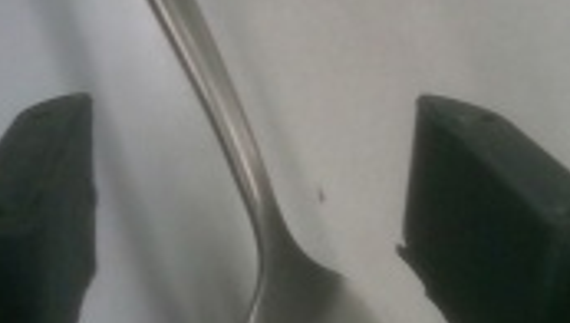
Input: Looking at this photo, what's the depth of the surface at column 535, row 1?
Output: 186 mm
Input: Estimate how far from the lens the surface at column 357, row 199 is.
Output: 161 mm
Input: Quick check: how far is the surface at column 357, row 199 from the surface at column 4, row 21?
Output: 87 mm
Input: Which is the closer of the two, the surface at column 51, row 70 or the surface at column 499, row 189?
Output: the surface at column 499, row 189
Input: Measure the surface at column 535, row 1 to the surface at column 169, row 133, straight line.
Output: 99 mm
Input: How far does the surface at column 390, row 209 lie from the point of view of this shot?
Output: 163 mm
